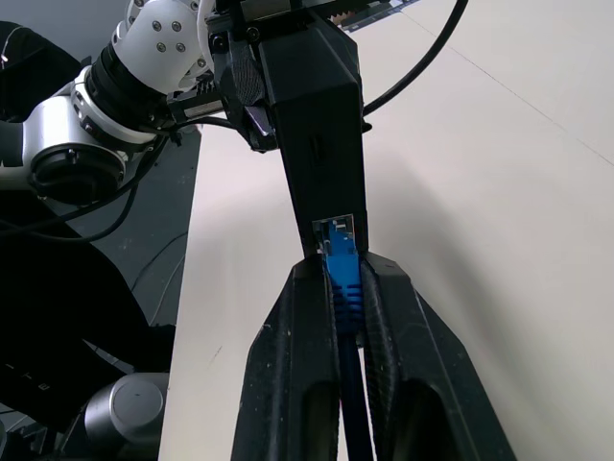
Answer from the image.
Say whether the spot at (237, 280) sits closer to the lens than the spot at (47, 115) does.
no

What's the distance from my viewpoint to the spot at (201, 323), in millimeters?
330 mm

is the camera less than 140 mm away from the spot at (424, 192)
no

Can you tell me which is farther away, the spot at (124, 63) or the spot at (306, 295)?
the spot at (124, 63)

distance from camera to the spot at (524, 350), in millimeters?
218 mm

Based on this photo, what's the distance between the spot at (124, 63) and the spot at (237, 280), in millimeters?
193 mm

